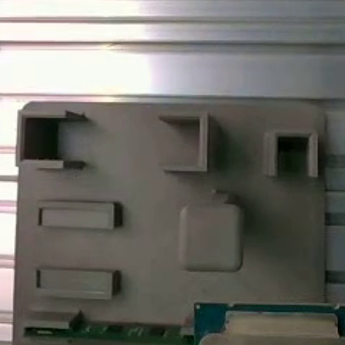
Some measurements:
**Question:** How far back from the lens is point x=283, y=164?
**Answer:** 38.3 cm

**Question:** Distance from point x=40, y=64 to point x=108, y=208?
**Answer:** 12.0 cm

**Question:** How long would a straight line from point x=245, y=154 to point x=187, y=105 be?
**Answer:** 5.4 cm

**Question:** What's the distance from my viewpoint to point x=108, y=208?
**Answer:** 39.9 cm

